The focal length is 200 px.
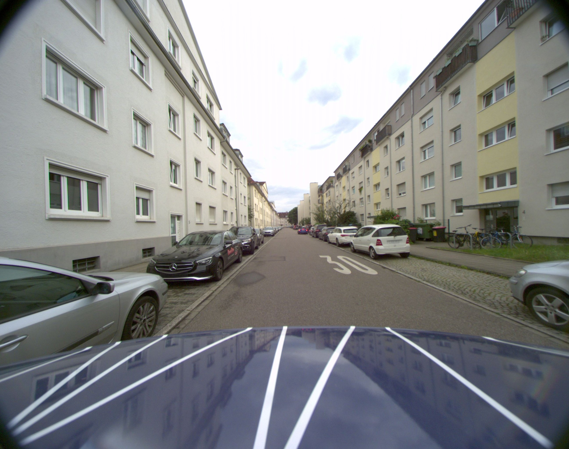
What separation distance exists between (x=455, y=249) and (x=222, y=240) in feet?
37.2

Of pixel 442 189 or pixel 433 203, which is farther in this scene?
pixel 433 203

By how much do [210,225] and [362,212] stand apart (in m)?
26.2

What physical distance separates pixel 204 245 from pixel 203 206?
26.3ft

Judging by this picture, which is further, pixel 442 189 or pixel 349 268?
pixel 442 189

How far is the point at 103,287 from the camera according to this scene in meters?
2.78

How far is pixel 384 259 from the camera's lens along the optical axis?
31.7 ft

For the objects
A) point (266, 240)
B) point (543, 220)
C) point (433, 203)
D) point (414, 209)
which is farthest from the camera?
point (266, 240)

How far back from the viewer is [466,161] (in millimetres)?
14272

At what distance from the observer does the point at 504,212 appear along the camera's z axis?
527 inches

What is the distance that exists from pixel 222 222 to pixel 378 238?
15225 millimetres

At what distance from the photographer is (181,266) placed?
5.04 meters

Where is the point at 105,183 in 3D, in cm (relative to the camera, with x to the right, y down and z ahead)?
(-617, -150, 685)

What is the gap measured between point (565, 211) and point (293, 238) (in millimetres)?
20844

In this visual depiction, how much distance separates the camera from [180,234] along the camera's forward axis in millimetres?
12049

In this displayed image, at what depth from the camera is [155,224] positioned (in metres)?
9.32

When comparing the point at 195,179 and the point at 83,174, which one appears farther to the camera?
the point at 195,179

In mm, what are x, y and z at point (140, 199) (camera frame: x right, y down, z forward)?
(-6319, -1202, 8695)

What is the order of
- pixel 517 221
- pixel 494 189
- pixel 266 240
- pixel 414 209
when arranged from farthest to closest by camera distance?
pixel 266 240, pixel 414 209, pixel 494 189, pixel 517 221

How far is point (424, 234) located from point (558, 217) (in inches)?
230

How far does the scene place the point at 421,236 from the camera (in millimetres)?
14881

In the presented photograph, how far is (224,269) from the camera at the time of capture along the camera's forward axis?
21.1 ft

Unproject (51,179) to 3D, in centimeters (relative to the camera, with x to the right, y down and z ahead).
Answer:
(-637, -129, 544)
